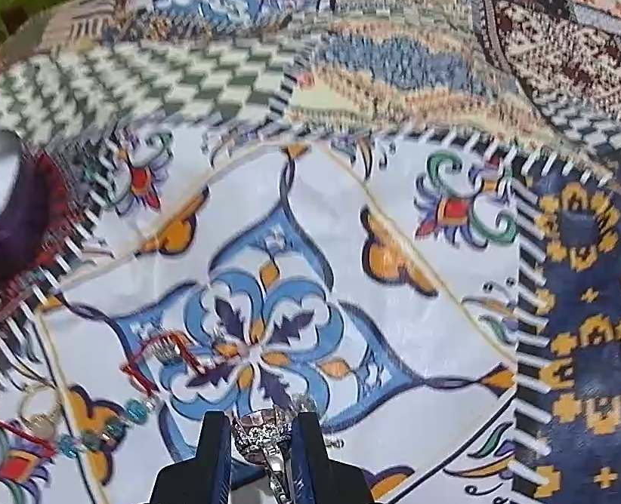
Looking at this photo, would you say pixel column 221, row 379 is nearer to the camera than pixel column 271, row 479? (Y/N)
N.
Of pixel column 75, row 170 and pixel column 121, row 42, which has the smaller depth?
pixel column 75, row 170
Along the viewing direction, how far away is pixel column 193, row 361, in metres? Just the number.
0.166
